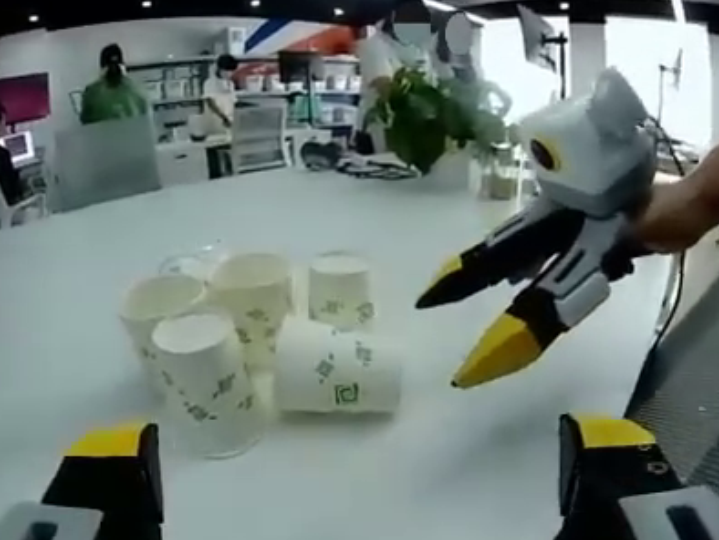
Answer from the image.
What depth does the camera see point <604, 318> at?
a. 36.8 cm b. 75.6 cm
a
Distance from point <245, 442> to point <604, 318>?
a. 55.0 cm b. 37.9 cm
b
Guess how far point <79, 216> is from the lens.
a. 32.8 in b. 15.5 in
a
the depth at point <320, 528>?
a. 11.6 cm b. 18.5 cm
b
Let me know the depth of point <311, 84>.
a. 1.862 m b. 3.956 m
b
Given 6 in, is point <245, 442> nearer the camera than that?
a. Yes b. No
b
